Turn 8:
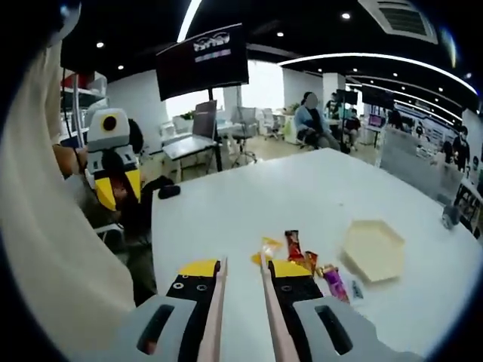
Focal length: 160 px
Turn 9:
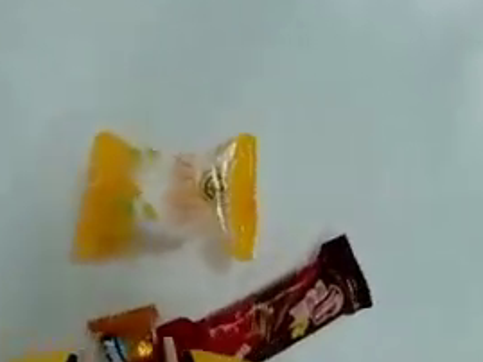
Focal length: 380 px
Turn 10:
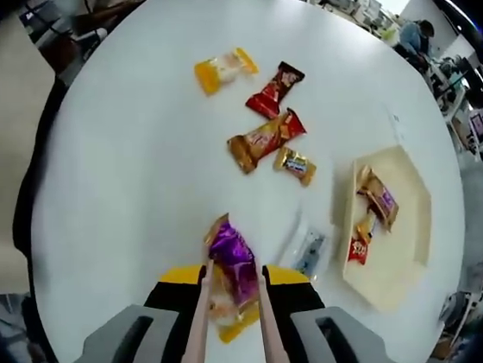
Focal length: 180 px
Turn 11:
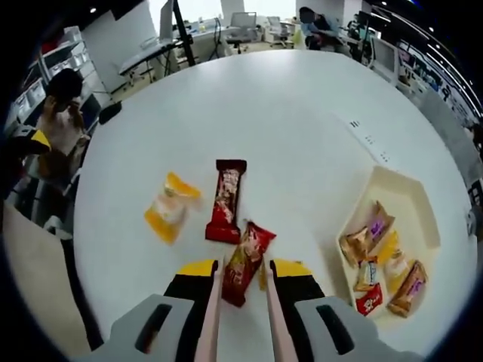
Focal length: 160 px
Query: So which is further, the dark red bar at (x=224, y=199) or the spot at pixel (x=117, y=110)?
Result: the spot at pixel (x=117, y=110)
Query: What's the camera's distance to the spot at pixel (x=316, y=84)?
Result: 1 foot
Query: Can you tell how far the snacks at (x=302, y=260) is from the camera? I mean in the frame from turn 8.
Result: 1 foot
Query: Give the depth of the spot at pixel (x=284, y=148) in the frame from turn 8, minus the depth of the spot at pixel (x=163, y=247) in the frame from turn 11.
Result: 11 feet
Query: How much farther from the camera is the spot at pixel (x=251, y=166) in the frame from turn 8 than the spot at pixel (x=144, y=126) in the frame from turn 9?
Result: 2 feet
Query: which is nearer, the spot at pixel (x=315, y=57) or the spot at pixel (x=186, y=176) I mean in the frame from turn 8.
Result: the spot at pixel (x=186, y=176)
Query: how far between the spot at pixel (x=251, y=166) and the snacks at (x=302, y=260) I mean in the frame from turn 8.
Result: 2 feet
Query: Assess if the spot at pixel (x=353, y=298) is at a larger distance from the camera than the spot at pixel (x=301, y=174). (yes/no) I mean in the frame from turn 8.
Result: no
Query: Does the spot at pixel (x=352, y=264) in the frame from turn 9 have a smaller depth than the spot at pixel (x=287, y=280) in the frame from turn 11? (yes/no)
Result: no
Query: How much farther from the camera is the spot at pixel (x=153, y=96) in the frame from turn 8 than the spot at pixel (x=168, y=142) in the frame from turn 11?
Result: 10 feet
